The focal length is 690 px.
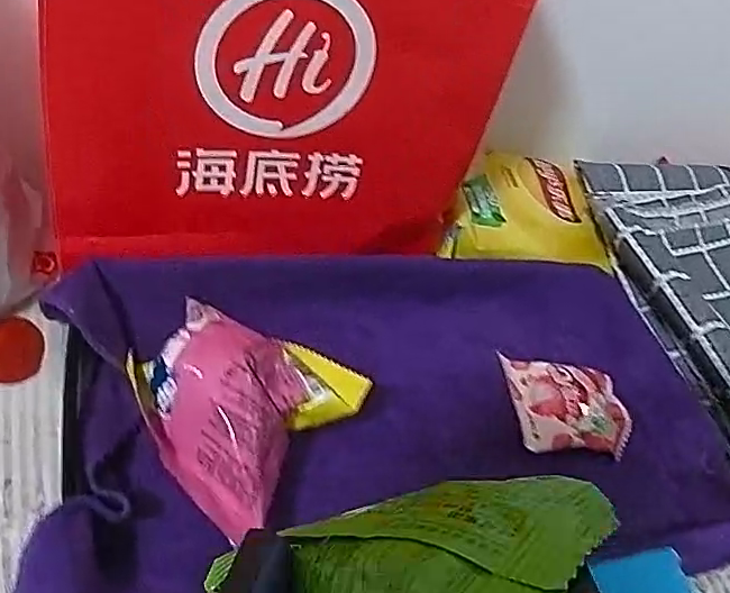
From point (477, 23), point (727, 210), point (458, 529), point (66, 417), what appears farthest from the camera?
point (727, 210)

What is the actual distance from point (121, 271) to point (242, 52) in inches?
5.30

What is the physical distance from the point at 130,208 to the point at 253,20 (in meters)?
0.118

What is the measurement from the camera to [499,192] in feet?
1.530

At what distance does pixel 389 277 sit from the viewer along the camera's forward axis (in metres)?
0.406

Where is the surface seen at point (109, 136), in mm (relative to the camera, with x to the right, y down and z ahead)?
(-123, -79, 313)

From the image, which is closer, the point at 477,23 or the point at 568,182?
the point at 477,23

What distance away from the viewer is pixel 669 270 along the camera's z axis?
418mm

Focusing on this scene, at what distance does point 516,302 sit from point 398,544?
13.57 inches

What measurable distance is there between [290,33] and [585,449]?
0.266m

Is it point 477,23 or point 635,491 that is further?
point 635,491

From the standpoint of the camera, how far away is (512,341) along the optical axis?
41.4cm

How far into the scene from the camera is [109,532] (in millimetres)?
258

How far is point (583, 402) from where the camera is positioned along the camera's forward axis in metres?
0.368

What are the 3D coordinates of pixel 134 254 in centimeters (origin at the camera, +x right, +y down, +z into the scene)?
(-12.6, -2.5, 36.2)

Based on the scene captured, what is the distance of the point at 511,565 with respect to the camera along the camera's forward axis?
9.2 cm

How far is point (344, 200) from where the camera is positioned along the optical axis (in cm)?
37.5
